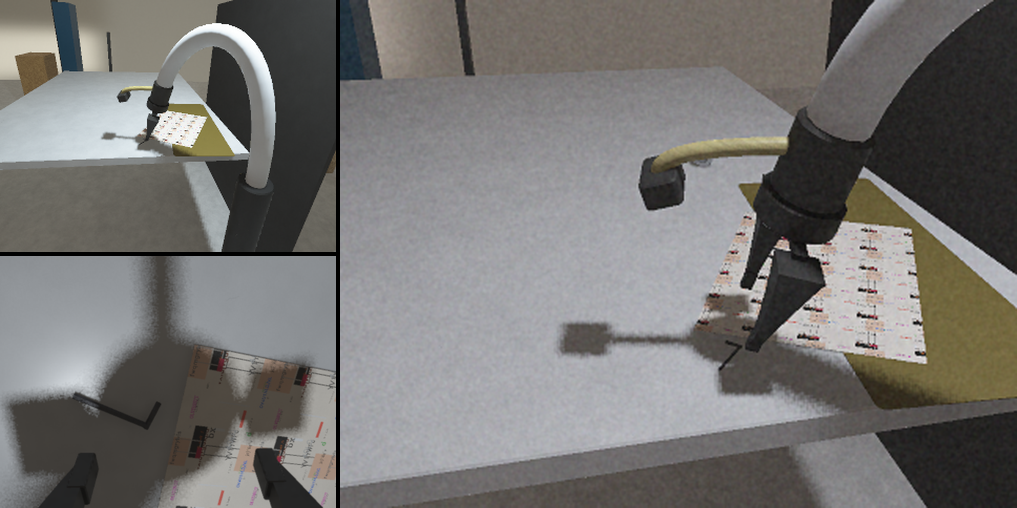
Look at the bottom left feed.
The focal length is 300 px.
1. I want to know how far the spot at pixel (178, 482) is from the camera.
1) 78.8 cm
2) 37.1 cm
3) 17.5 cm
3) 17.5 cm
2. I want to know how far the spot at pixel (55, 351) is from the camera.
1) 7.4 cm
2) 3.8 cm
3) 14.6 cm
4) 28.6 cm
3) 14.6 cm
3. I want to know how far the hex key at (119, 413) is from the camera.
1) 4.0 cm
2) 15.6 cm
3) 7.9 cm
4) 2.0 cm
2) 15.6 cm
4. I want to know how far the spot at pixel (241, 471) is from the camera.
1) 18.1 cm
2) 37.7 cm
1) 18.1 cm
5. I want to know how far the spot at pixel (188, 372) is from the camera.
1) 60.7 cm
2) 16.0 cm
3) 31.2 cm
2) 16.0 cm
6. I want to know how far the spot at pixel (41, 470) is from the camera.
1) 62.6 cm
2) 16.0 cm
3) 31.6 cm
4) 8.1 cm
2) 16.0 cm
